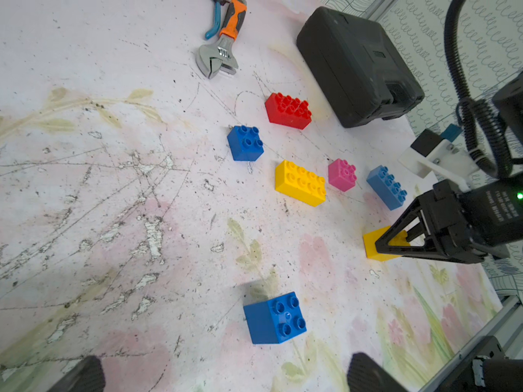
Input: Which way should the gripper drift, left or right, to bump into the pink brick at pixel (342, 174)?
[a] right
[b] left
Output: a
Input: To nest the lone blue brick at pixel (274, 317) onto the small yellow brick at pixel (370, 239), which horizontal direction must the lone blue brick at pixel (274, 317) move as the camera sees it: right or left?
[a] right
[b] left
Output: a
Input: If this image were a map with north pointing down, which of the lone blue brick at pixel (274, 317) or the small yellow brick at pixel (370, 239) would lie further north?
[a] the lone blue brick
[b] the small yellow brick
Output: a
Input: If the lone blue brick at pixel (274, 317) and the small yellow brick at pixel (370, 239) were towed in a line straight toward the camera, would the small yellow brick at pixel (370, 239) be in front?
[a] yes
[b] no
Output: b
Input: Would moving the lone blue brick at pixel (274, 317) a bit to the right, as the camera sees it, bring it sideways closer to the light blue oblong brick at pixel (385, 187)?
[a] no
[b] yes
Output: b
Input: Treating the image as a 2D array with row 0 at the bottom, is the lone blue brick at pixel (274, 317) in a lower-numbered row than the light blue oblong brick at pixel (385, 187)?
[a] no
[b] yes
Output: b
